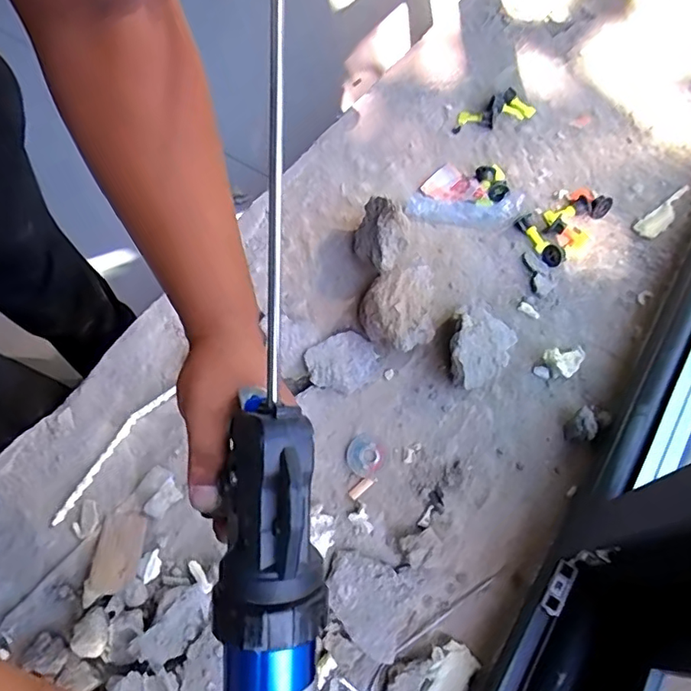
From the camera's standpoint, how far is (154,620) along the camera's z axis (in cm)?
53.5

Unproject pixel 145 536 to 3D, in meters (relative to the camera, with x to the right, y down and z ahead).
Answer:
(-0.215, 0.205, 0.582)

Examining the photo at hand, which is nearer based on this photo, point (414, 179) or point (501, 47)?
point (414, 179)

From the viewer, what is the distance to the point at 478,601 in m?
0.565

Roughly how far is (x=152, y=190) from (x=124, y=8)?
0.371 feet

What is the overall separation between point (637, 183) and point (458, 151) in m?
0.286

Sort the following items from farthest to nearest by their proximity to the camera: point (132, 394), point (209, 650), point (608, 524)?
point (132, 394) → point (209, 650) → point (608, 524)

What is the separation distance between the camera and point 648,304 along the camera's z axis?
2.455 ft

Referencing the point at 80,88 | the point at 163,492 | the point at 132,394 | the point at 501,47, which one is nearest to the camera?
the point at 80,88

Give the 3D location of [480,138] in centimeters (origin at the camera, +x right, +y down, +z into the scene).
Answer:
(22.3, -34.2, 89.5)

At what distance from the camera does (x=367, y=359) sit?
26.39 inches

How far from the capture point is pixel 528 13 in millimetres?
1124

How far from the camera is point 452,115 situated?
925mm

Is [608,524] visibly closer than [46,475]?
Yes

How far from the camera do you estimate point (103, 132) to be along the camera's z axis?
0.375 meters

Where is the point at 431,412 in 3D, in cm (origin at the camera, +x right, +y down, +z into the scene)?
(10.6, 8.3, 66.8)

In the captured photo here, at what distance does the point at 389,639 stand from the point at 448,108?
81.4 cm

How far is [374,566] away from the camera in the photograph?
1.846 feet

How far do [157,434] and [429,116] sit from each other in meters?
0.681

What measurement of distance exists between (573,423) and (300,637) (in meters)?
0.471

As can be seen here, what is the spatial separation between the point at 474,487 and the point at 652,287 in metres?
0.400

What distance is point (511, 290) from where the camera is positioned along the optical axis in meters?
0.754

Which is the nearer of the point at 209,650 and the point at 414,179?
the point at 209,650
